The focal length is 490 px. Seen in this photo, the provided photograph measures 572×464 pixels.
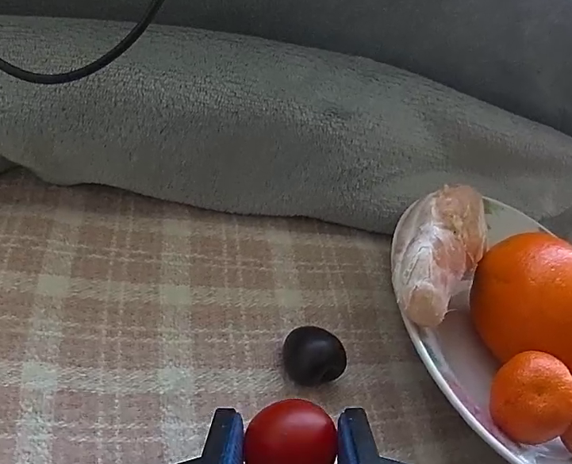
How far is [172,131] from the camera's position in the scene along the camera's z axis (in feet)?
0.636

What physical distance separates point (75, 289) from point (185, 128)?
3.07 inches

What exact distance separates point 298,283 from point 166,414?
0.289 feet

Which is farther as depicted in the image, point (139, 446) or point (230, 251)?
point (230, 251)

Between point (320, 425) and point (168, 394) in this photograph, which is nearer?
point (320, 425)

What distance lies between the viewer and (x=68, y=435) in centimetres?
13.3

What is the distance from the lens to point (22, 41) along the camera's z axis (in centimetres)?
16.5

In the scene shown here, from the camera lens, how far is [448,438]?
18.5 centimetres

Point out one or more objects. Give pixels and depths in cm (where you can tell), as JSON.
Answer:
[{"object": "grey blanket", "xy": [142, 120], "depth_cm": 18.7}, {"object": "red cherry tomato", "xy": [290, 445], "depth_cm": 11.3}, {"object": "flowered plate", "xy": [459, 373]}]

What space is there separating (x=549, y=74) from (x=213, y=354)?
10.51 inches

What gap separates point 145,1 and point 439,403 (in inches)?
8.75

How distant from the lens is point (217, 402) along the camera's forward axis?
0.163 metres

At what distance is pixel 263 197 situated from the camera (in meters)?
0.231

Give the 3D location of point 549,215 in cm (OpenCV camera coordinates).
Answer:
(18.1, -1.6, 30.3)

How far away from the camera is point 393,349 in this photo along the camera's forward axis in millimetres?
210

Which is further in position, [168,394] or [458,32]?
[458,32]

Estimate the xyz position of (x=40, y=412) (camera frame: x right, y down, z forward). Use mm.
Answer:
(-80, 56, 135)

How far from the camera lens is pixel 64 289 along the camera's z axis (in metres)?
0.171
